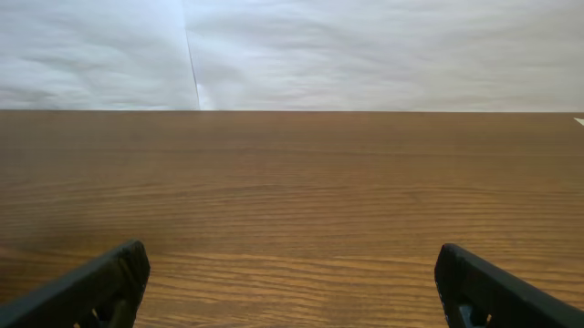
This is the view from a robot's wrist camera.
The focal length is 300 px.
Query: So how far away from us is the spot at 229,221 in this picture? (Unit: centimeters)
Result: 36.0 centimeters
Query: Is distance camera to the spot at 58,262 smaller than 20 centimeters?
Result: no
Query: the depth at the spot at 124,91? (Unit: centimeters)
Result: 63.4 centimeters
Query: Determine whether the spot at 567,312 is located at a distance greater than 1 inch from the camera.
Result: yes
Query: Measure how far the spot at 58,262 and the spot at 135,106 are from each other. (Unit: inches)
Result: 16.7 inches
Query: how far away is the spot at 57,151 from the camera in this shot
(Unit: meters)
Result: 0.506 meters
